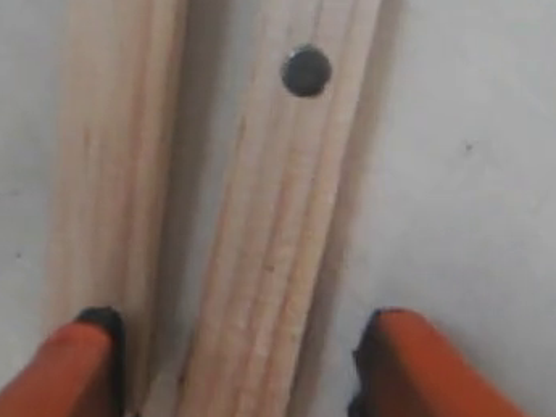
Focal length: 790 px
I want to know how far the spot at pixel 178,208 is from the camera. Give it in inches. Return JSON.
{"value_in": 5.0}
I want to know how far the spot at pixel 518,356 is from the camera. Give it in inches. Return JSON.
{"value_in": 4.9}
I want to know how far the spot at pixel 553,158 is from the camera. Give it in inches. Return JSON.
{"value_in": 4.7}
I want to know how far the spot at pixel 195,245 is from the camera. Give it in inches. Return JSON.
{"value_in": 5.0}
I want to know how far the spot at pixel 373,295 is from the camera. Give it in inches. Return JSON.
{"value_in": 4.9}
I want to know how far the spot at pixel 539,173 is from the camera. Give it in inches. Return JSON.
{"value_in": 4.7}
